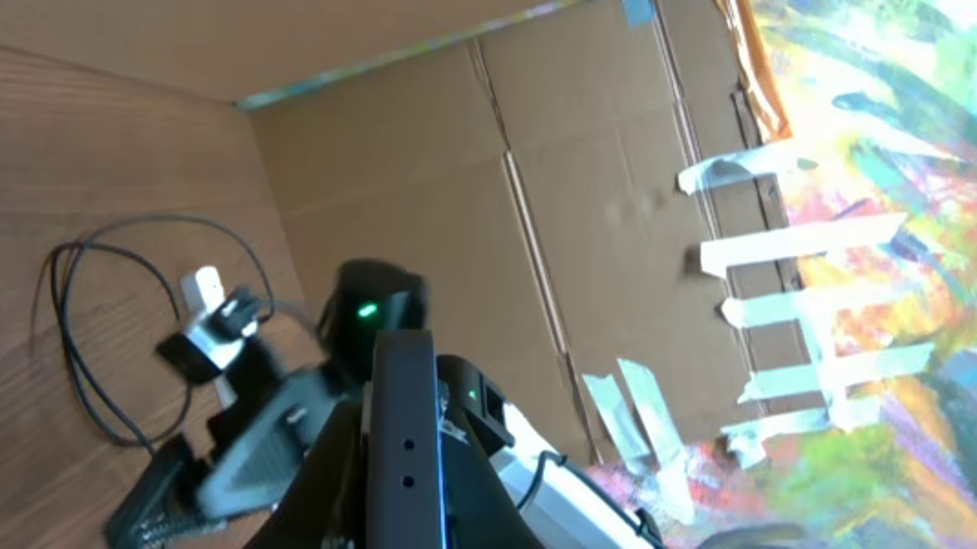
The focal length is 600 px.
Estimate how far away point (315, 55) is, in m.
0.900
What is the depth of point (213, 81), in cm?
87.3
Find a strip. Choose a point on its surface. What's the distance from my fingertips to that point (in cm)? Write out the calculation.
Where the fingertips would meet: at (401, 431), depth ≈ 9.5 cm
Strip: at (822, 236), depth ≈ 99.9 cm
Forward = object depth - fingertip depth = 99.9 - 9.5 = 90.4 cm
Right of the fingertips ≈ 70.4 cm
Down from the fingertips ≈ -0.6 cm
Total distance = sqrt(forward^2 + right^2 + down^2) = sqrt(90.4^2 + 70.4^2 + (-0.6)^2) = 114.6 cm
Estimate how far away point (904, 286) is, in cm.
99.2
